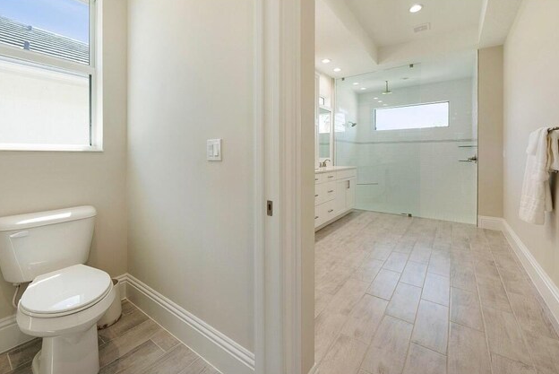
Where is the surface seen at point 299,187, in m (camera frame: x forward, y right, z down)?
(0.91, 0.07, 0.00)

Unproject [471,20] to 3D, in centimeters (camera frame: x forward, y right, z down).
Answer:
(304, 235, -204)

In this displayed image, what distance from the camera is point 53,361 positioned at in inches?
43.0

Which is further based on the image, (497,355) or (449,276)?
(449,276)

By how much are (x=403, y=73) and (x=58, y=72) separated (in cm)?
439

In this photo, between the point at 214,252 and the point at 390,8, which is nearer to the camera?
the point at 214,252

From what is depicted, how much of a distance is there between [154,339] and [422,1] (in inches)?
153

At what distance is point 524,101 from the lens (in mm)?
2356

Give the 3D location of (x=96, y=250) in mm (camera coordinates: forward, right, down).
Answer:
(1677, -1246, 432)

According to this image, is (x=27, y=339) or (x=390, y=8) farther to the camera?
(x=390, y=8)

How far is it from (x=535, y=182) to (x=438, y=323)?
1.18m

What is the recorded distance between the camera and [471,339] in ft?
4.51

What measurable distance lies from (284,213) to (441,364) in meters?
1.13

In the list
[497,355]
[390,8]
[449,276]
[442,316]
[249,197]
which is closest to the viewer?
[249,197]

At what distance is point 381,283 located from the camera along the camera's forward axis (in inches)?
77.9

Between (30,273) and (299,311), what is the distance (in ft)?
4.69

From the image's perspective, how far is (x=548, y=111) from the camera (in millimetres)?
1799

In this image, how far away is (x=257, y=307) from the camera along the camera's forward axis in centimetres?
96

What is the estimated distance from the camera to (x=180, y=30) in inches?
52.6

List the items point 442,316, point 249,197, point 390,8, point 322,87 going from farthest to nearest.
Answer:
point 322,87
point 390,8
point 442,316
point 249,197

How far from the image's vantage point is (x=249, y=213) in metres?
1.03

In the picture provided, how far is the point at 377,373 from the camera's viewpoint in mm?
1165

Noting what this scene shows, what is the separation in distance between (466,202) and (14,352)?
5.09 meters
